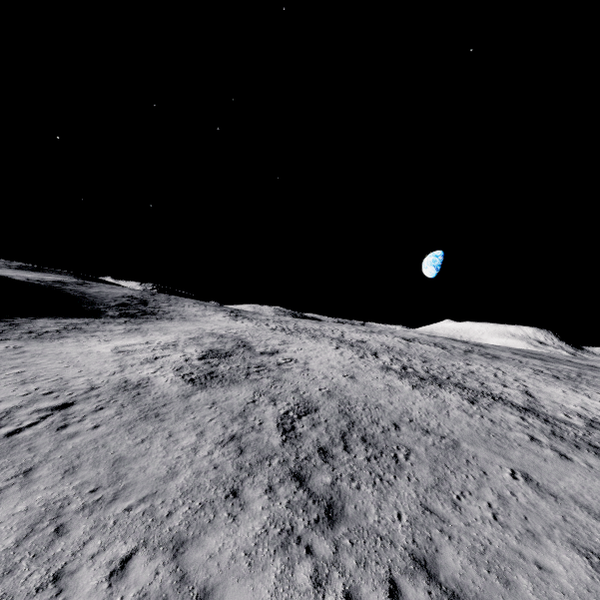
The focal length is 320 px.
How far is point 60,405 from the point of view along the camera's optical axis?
13415 mm

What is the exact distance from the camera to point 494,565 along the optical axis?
25.4 ft

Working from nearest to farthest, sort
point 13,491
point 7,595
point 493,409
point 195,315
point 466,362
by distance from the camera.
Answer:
point 7,595 < point 13,491 < point 493,409 < point 466,362 < point 195,315

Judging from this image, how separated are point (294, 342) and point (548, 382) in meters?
25.8

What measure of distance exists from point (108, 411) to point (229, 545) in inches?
341

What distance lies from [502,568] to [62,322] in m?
40.2

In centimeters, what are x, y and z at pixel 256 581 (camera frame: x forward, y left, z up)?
(671, 92, -597)

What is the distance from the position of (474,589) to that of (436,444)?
7136 mm

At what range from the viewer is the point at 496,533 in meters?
8.81

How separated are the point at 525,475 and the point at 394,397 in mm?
8212

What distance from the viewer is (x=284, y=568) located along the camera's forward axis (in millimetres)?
7073

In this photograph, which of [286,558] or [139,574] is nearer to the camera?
[139,574]

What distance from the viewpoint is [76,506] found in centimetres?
813

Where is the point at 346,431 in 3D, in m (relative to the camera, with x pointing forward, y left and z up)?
(14.14, -2.10, -5.94)

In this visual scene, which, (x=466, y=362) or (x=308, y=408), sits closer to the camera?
(x=308, y=408)

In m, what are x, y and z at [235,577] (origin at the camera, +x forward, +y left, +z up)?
(6.75, 1.37, -5.92)

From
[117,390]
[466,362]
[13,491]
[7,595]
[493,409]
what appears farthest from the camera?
[466,362]

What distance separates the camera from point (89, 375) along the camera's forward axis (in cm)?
1743

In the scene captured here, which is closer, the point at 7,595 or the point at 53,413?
the point at 7,595

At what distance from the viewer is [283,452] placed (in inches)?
465

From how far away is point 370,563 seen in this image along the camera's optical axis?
743cm

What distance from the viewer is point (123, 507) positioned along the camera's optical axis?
8.28 metres

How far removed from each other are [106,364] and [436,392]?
21.7 meters
